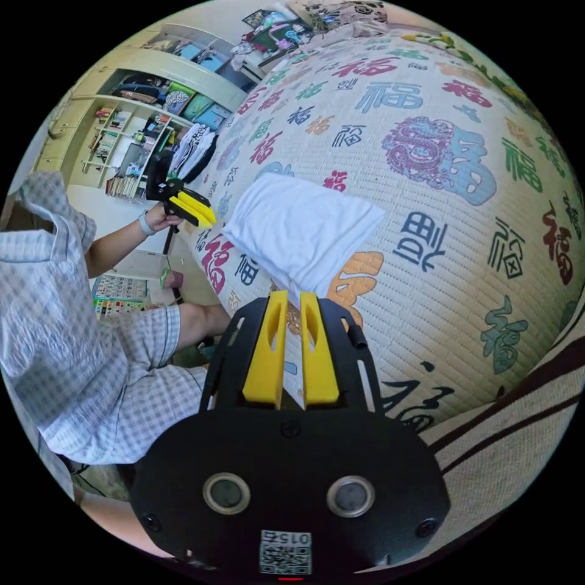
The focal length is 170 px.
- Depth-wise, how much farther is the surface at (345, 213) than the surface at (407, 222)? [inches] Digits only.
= 1.7
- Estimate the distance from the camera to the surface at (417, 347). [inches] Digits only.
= 5.8
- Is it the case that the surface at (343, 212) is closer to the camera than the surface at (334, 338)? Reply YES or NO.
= NO
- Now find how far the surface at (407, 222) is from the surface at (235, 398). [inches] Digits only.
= 8.6
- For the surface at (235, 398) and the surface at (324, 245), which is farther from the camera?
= surface at (324, 245)
